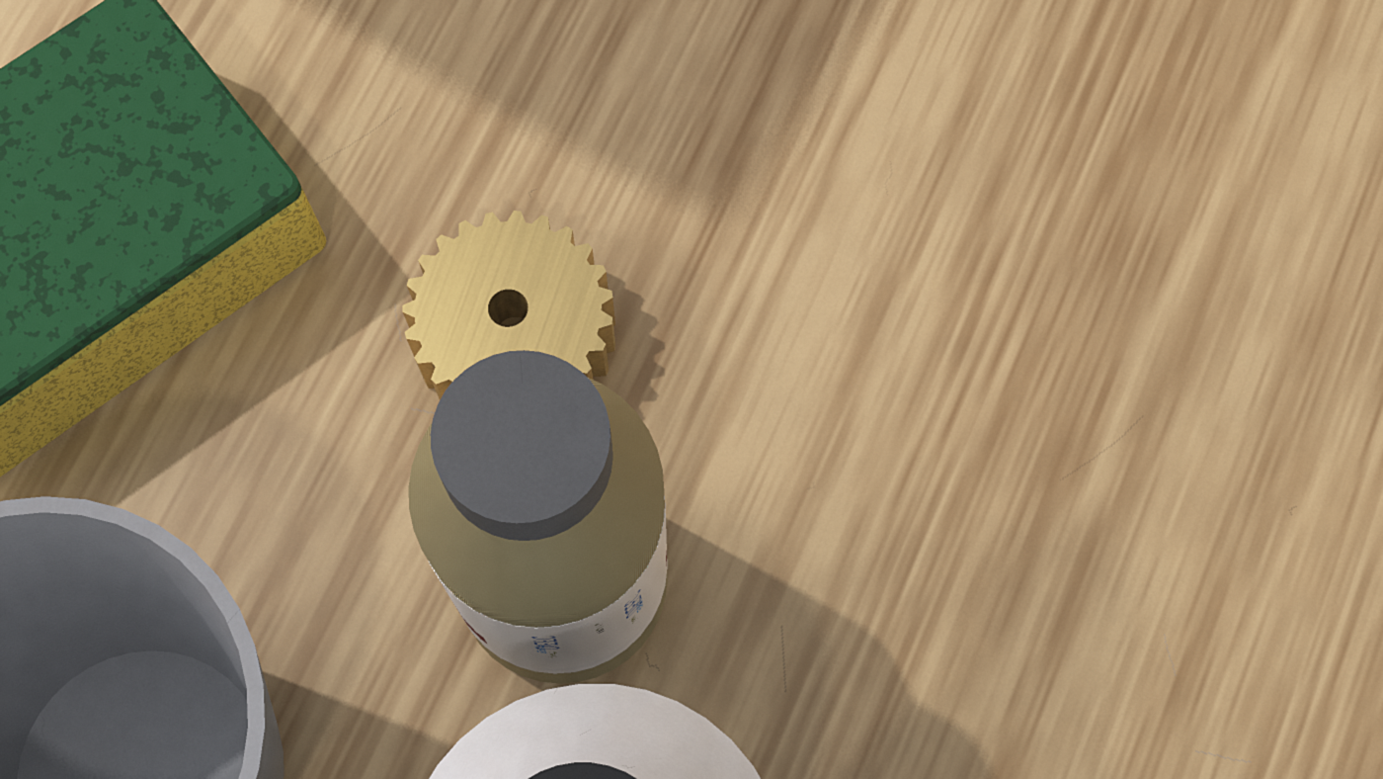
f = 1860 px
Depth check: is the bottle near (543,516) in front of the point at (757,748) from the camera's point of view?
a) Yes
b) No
a
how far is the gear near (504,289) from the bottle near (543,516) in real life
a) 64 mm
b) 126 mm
b
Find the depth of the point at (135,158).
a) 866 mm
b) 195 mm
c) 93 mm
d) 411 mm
d
